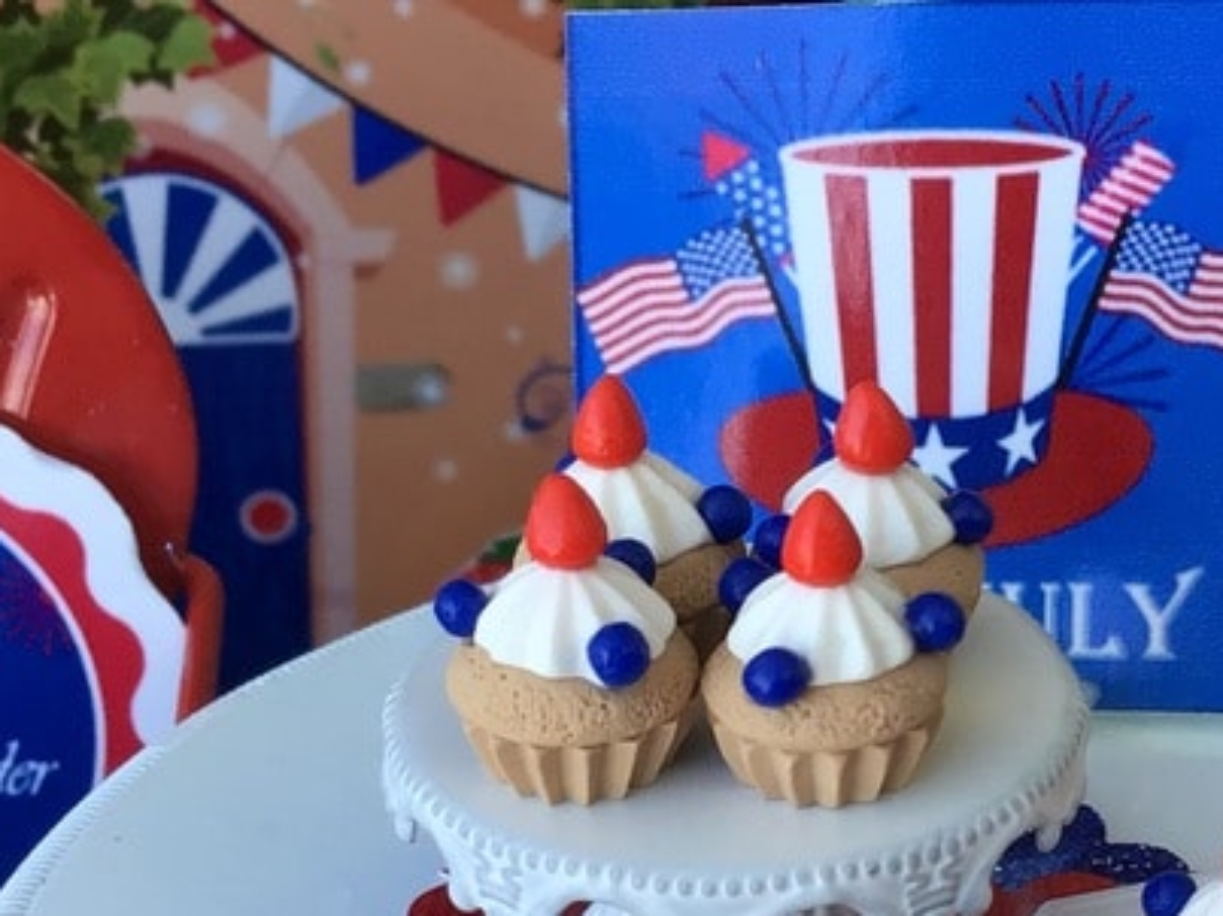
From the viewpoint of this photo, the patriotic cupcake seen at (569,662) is 14 cm away.
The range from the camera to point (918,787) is 15 cm.
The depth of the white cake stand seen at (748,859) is 14 cm.
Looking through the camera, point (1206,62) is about 17 cm away.
